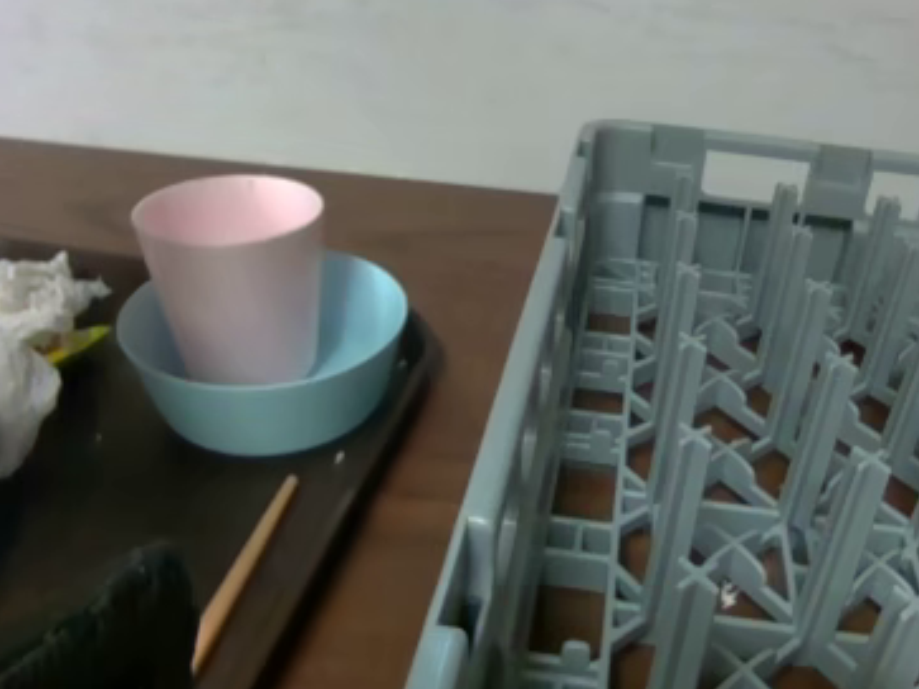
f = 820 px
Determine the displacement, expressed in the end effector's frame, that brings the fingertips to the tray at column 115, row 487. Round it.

Left 7 in; down 5 in; forward 7 in.

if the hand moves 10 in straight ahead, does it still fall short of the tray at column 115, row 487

No.

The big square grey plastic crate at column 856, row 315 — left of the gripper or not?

No.

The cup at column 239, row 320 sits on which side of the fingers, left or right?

Left.

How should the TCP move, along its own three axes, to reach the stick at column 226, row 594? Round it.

Left 5 in; down 5 in; forward 6 in.

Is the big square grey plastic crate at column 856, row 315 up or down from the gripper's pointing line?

Down.

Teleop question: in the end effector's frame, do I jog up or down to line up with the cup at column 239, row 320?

Down.

